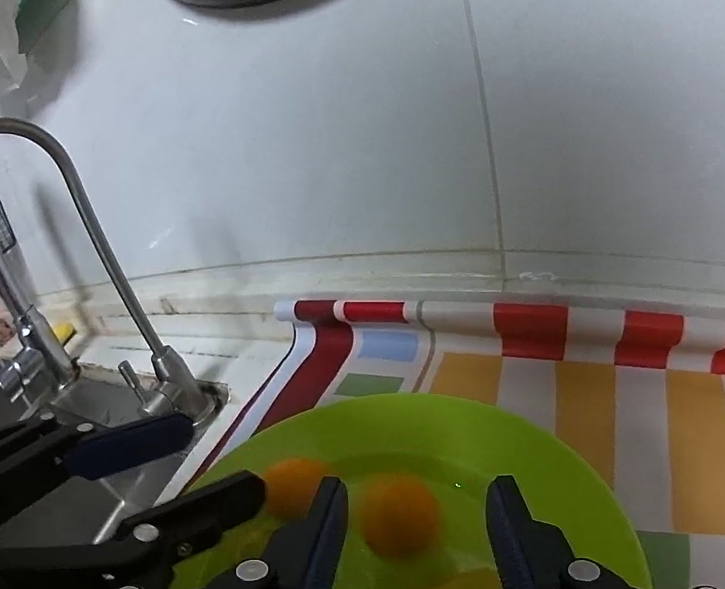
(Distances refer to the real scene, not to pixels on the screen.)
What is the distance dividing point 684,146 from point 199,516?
264 mm

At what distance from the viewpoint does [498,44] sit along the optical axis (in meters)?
0.19

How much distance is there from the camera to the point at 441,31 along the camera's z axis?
195 mm

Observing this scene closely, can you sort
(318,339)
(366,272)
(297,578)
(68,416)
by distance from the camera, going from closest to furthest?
(297,578), (366,272), (318,339), (68,416)

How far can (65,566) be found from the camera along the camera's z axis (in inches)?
3.02

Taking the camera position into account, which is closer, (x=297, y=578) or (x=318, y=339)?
(x=297, y=578)

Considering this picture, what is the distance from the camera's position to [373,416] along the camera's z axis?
0.22m

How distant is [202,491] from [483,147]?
0.679 ft

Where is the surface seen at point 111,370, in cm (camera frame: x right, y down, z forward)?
(-27.3, 6.9, 41.0)

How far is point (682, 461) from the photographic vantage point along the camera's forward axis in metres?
0.16

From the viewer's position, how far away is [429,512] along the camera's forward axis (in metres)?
0.16

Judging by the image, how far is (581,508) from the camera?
0.460 ft

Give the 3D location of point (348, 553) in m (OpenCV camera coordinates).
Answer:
(-0.009, 0.112, 0.166)

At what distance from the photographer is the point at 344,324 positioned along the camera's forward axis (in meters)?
0.30

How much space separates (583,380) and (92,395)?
460mm

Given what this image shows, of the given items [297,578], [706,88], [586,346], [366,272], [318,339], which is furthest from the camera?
[318,339]

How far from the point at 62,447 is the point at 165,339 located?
0.962 ft

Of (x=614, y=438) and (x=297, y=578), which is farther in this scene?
(x=614, y=438)

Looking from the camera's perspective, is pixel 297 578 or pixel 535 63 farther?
pixel 535 63

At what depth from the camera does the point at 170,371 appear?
0.29m

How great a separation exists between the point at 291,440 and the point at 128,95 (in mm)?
299

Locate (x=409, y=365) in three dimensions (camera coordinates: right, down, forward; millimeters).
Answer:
(30, 46, 276)

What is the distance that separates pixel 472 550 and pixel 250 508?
0.09 meters
